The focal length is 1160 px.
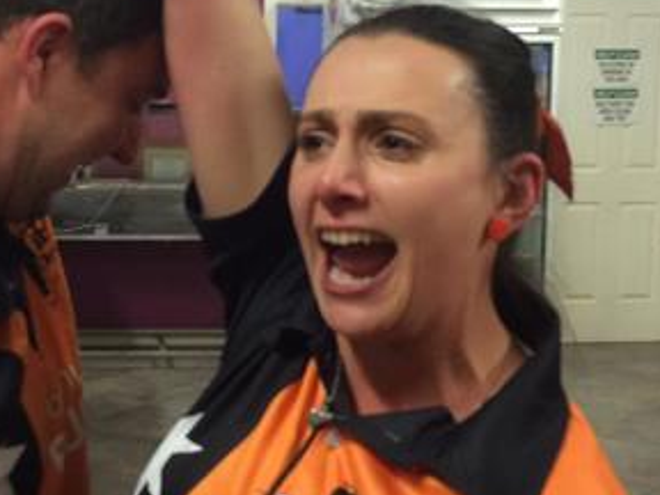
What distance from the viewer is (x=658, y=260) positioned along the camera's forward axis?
304 inches

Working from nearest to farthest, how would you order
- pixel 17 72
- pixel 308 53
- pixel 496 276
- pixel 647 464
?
1. pixel 17 72
2. pixel 496 276
3. pixel 647 464
4. pixel 308 53

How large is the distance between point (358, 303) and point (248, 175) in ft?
0.81

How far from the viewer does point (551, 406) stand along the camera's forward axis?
1.13 m

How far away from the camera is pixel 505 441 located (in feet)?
3.57

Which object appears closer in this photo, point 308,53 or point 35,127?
point 35,127

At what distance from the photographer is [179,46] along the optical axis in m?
1.17

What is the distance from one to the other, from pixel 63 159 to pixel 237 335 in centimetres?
33

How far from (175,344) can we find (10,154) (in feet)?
19.6

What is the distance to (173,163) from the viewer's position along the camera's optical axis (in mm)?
6678

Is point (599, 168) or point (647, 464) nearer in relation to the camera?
point (647, 464)

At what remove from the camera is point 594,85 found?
24.6 feet

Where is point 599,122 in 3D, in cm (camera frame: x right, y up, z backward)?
(166, 79, -751)

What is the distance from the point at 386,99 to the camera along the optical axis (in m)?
1.10

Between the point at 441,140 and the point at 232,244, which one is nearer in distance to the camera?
the point at 441,140

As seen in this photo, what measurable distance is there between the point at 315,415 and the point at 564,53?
21.3 ft

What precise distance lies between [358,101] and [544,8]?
227 inches

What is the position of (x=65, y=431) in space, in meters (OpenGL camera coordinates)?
(-0.29, -0.21, -1.27)

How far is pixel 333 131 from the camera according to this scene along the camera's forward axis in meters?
1.13

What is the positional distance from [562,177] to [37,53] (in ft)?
1.90

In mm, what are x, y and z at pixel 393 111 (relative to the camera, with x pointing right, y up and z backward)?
(58, 127, -1095)

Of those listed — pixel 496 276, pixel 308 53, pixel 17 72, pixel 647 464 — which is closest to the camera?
pixel 17 72

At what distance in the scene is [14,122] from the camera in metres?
1.06
